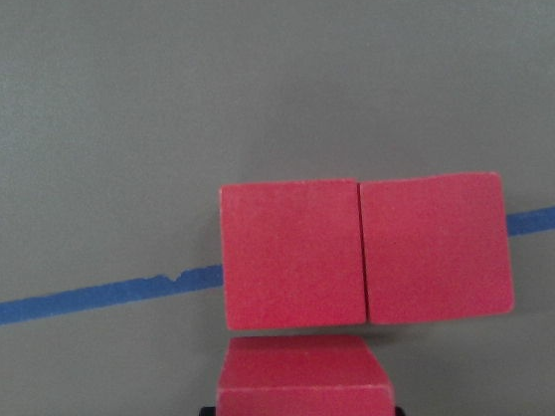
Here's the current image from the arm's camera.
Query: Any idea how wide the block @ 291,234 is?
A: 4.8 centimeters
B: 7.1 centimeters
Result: A
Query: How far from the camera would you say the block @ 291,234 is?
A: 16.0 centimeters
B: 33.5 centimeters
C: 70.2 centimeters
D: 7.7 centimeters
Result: A
